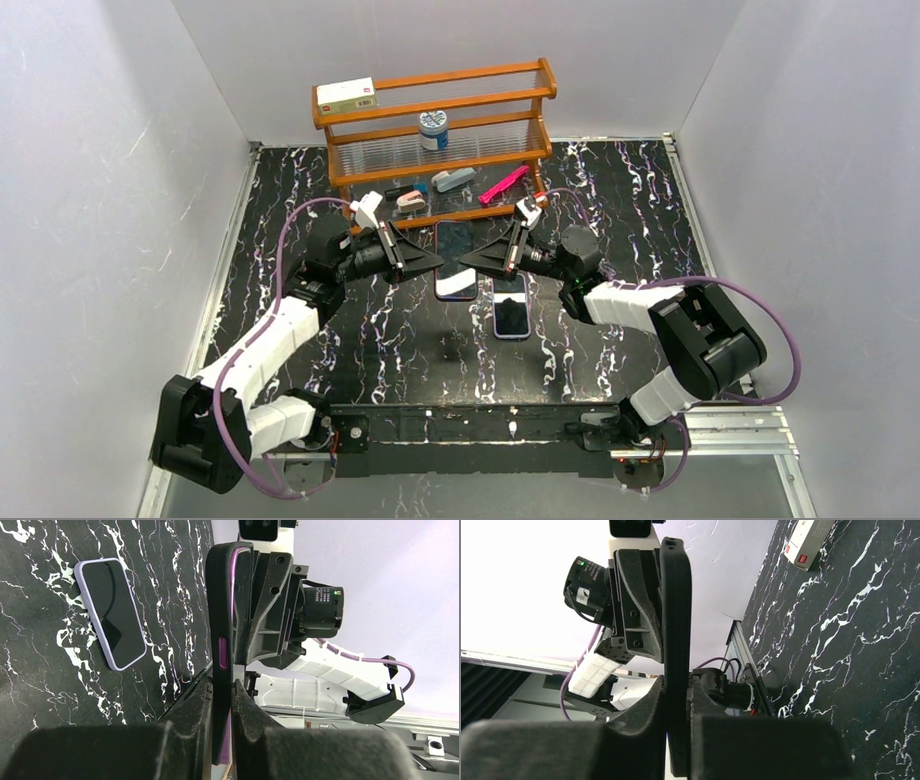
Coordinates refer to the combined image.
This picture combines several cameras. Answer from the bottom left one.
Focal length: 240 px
Tip to tip, the phone @ (x=111, y=611) measures about 6.0 inches.
